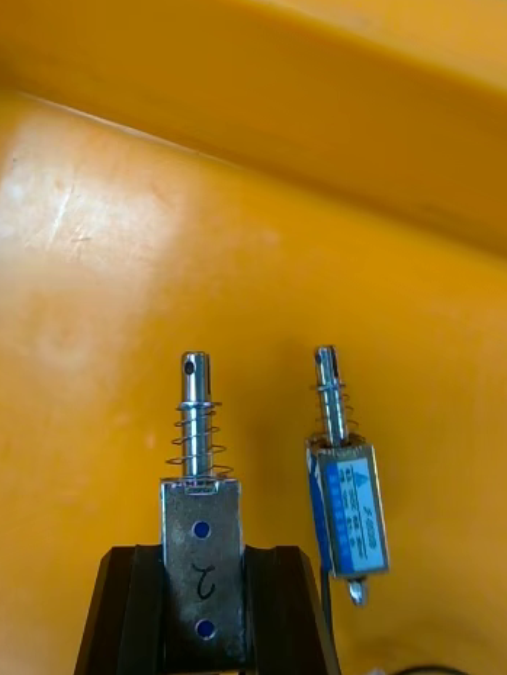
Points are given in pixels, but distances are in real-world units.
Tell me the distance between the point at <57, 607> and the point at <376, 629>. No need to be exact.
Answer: 0.08 m.
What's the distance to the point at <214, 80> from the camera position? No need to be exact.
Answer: 0.11 m.
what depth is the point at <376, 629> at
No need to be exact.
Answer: 0.15 m.
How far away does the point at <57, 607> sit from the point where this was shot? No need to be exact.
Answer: 0.14 m.
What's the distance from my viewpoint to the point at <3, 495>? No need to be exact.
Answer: 0.14 m.
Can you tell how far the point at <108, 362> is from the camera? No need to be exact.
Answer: 0.14 m.
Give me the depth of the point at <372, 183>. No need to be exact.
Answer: 0.14 m.
